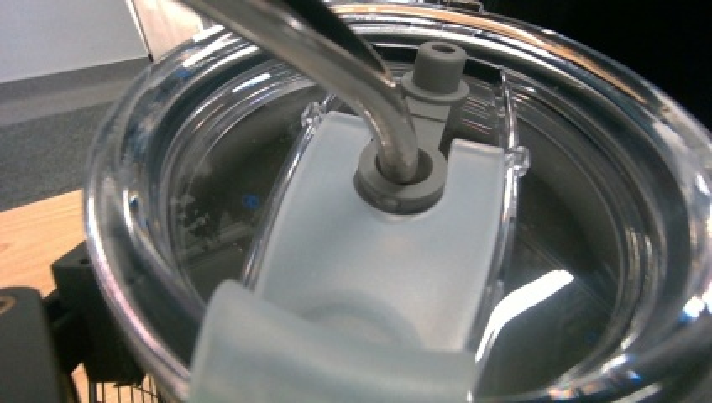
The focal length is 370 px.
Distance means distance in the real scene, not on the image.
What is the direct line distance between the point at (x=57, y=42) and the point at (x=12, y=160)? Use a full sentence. The vector from the point at (x=57, y=42) to the point at (x=12, y=160) has a length of 1.5 feet.
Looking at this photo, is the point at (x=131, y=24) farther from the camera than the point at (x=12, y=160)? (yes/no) Yes.
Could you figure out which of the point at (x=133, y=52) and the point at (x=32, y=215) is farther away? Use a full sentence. Of the point at (x=133, y=52) and the point at (x=32, y=215), the one sitting further away is the point at (x=133, y=52).
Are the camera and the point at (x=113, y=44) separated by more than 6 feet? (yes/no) No.
